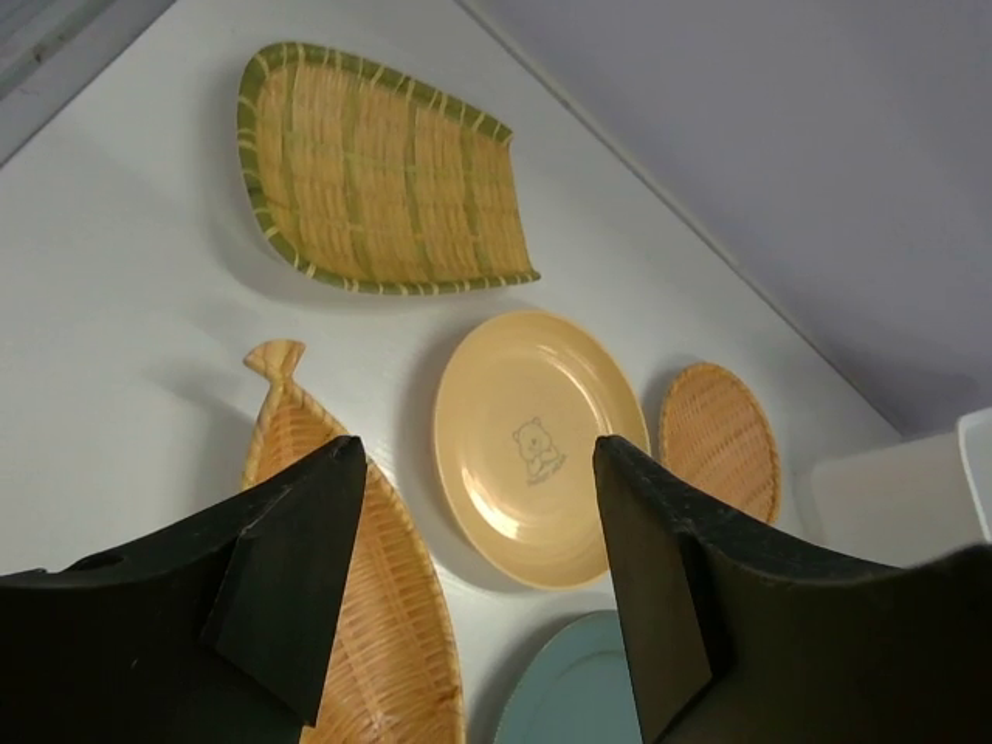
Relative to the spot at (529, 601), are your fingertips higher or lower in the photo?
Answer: Higher
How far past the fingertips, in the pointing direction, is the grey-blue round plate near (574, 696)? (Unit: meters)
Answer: 0.009 m
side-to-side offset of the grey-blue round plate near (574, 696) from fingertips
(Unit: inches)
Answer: Right 2.2 in
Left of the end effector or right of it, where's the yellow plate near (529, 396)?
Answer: Right
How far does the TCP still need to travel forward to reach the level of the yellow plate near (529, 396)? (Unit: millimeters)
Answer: 194 mm
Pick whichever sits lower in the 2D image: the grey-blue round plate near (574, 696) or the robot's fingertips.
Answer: The grey-blue round plate near (574, 696)
